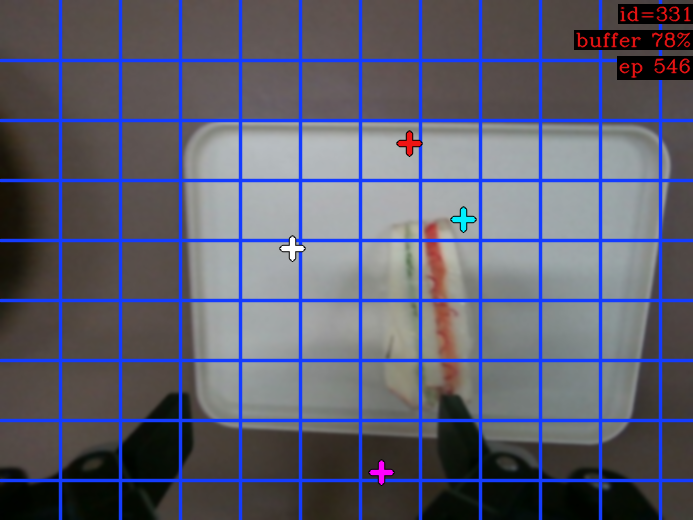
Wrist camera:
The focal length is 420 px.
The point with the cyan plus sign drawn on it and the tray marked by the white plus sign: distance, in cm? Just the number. 14.4
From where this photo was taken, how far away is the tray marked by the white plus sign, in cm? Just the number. 35.5
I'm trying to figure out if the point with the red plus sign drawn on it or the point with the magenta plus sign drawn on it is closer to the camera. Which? point with the red plus sign drawn on it
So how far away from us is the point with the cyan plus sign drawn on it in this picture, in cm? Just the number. 34.2
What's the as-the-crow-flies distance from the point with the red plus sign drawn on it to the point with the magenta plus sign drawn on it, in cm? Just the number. 29.6
